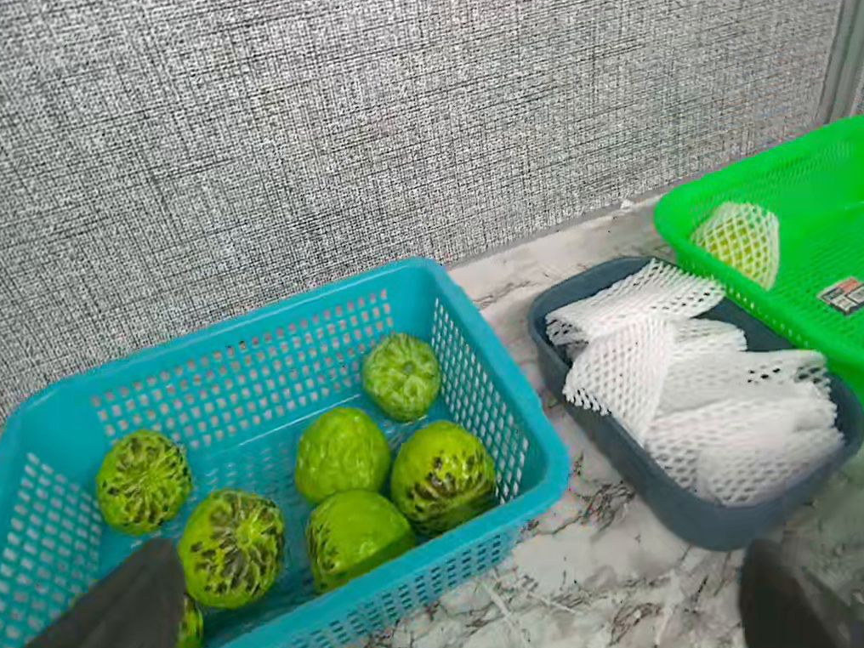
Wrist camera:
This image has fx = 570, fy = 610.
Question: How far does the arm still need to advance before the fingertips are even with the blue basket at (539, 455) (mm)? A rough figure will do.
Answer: 195 mm in the pointing direction.

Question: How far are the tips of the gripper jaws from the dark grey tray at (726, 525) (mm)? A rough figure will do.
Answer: Close to 336 mm.

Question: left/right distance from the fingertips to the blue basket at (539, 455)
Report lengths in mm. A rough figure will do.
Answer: Around 57 mm to the right.

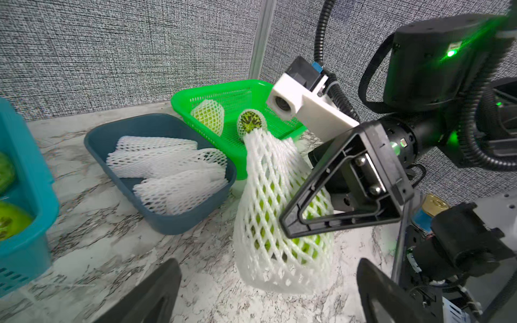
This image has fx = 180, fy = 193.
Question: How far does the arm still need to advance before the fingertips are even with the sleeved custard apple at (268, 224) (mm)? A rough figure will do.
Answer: 29 mm in the pointing direction.

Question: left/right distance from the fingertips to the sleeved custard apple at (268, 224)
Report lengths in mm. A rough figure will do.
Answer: Around 3 mm to the right.

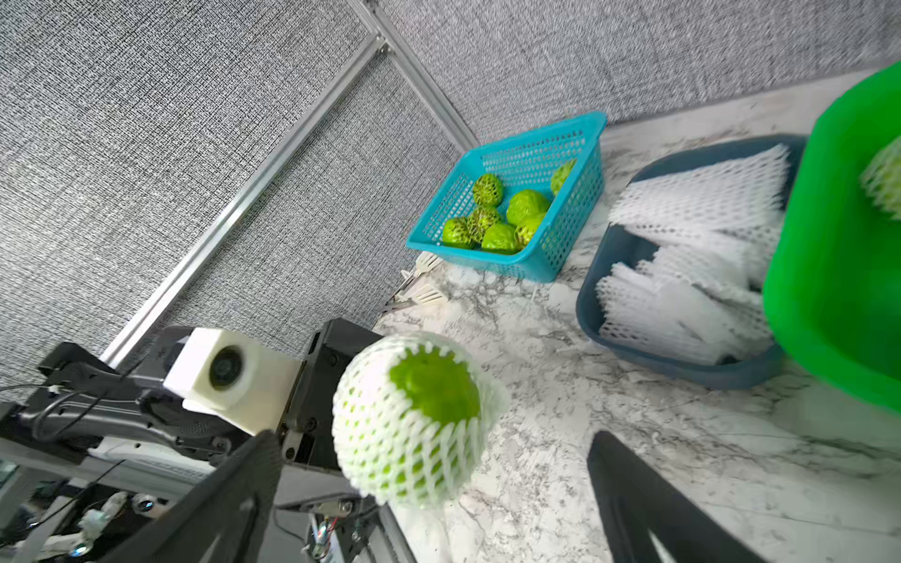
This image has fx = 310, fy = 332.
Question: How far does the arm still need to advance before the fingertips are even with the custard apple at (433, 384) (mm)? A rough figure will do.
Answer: 37 mm in the pointing direction.

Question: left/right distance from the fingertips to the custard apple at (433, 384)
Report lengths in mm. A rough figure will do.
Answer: Around 3 mm to the left.

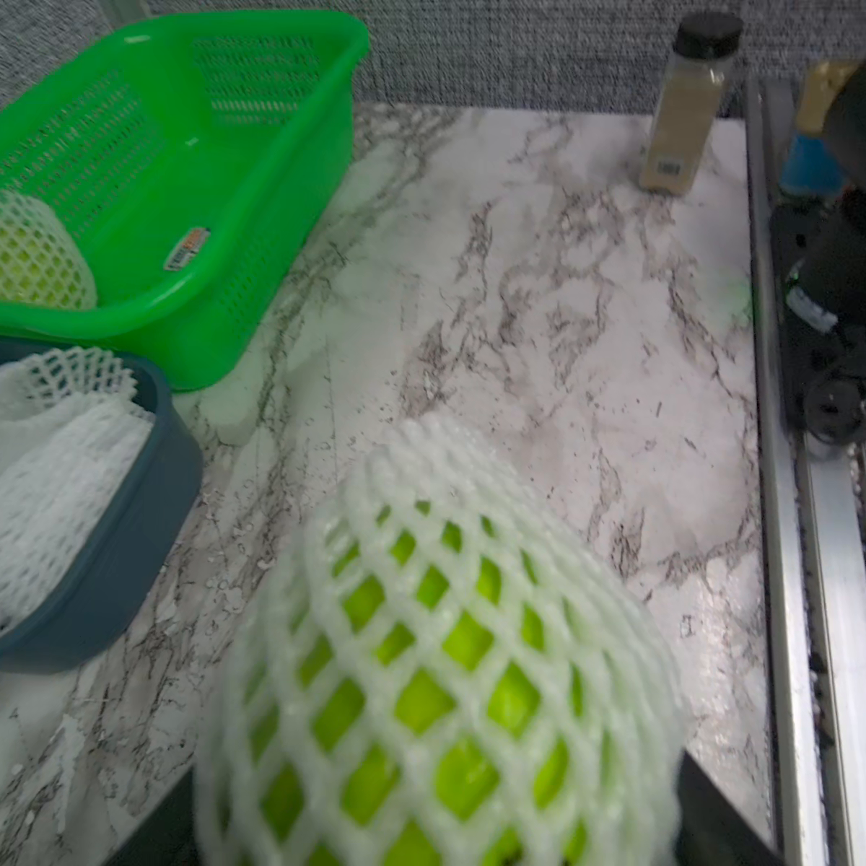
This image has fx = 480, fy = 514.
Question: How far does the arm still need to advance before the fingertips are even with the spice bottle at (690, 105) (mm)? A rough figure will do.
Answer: 353 mm in the pointing direction.

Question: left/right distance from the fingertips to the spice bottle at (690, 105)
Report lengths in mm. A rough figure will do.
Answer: Around 185 mm to the right.

